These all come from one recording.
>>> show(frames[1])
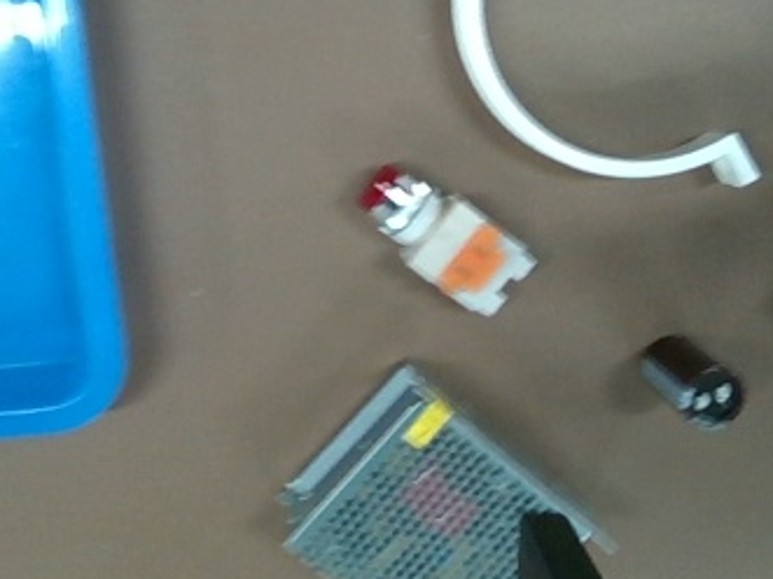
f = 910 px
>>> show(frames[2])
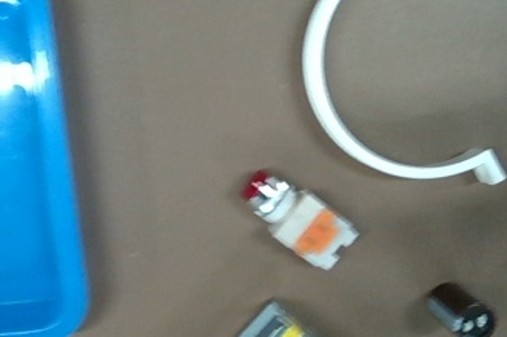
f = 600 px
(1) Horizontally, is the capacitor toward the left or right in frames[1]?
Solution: right
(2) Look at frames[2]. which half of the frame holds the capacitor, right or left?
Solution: right
